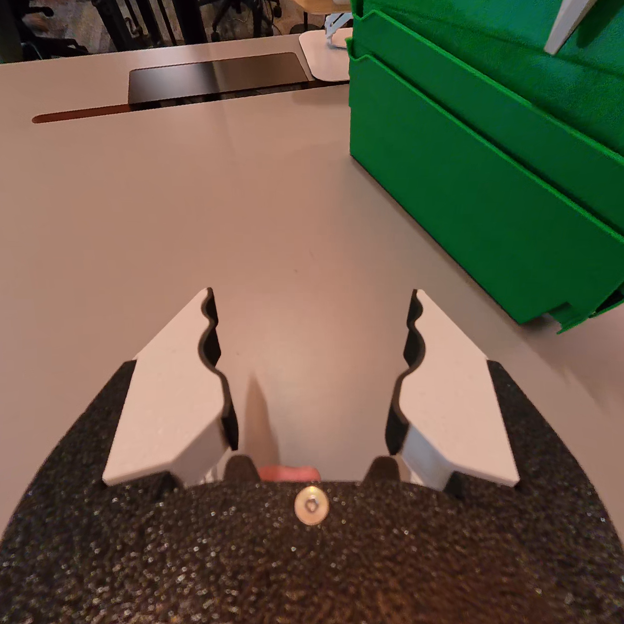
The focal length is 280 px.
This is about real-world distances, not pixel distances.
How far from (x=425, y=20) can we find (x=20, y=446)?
0.40 metres

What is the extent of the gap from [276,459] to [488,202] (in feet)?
0.77

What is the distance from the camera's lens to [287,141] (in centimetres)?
35.0

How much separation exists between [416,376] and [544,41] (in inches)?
7.28

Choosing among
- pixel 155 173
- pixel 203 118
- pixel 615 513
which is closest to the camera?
pixel 615 513

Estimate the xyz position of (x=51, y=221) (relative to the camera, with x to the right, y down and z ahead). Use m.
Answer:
(-0.266, -0.092, 0.286)

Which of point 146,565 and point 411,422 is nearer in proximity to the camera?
point 146,565

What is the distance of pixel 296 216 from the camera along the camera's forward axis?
0.29 m

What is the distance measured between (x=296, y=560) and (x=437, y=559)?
0.02 m

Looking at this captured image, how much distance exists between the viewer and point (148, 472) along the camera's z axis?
5.8 centimetres

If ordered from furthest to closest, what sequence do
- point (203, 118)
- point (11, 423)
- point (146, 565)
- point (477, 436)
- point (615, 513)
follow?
point (203, 118) > point (11, 423) > point (615, 513) > point (477, 436) > point (146, 565)

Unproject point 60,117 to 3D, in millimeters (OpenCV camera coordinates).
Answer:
(-332, -256, 371)

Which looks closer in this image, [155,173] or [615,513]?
[615,513]

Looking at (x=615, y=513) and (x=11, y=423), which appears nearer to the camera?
(x=615, y=513)

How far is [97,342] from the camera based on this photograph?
0.23 m

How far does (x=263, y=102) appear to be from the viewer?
390mm

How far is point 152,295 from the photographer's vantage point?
0.807 feet

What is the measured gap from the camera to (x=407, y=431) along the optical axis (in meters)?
0.07

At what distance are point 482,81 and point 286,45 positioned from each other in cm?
44.9

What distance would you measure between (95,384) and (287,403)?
14.6 cm

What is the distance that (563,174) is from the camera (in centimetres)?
15.4

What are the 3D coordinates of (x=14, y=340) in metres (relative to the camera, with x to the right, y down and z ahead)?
(-0.240, 0.024, 0.225)

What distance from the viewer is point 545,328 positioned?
231mm
